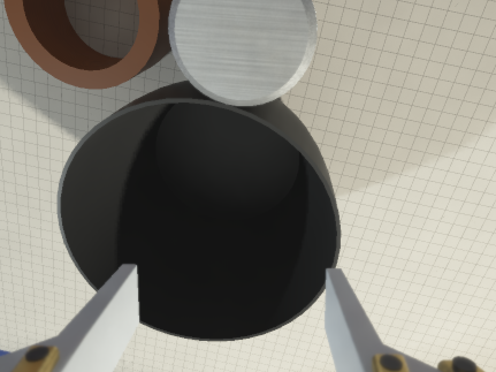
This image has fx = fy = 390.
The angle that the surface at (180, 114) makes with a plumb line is 90 degrees.
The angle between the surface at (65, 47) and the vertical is 0 degrees.
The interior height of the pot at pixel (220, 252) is 11.0 centimetres.
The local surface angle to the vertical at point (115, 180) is 10 degrees.
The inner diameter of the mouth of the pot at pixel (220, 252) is 15.9 centimetres.
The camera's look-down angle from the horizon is 61 degrees.
